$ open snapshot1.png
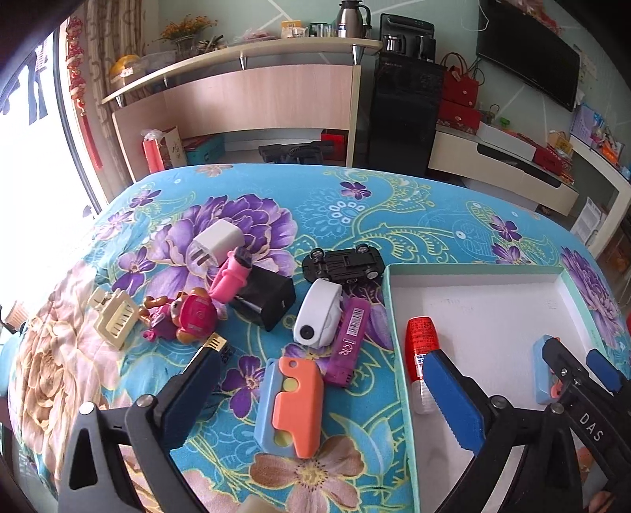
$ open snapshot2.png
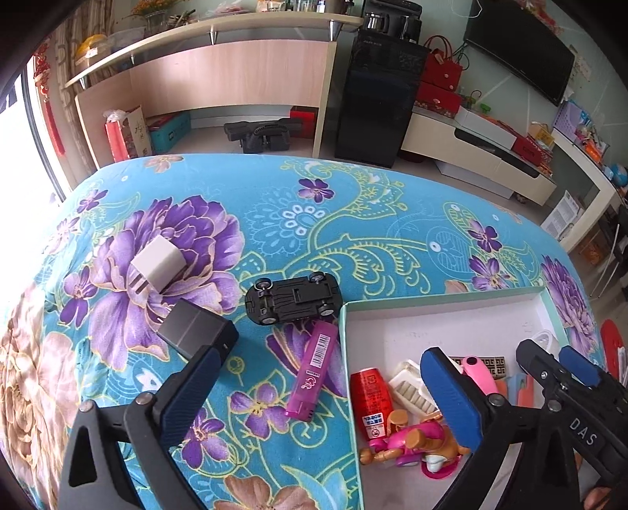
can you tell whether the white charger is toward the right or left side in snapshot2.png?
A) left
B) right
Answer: A) left
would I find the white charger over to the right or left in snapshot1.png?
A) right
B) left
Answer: B) left
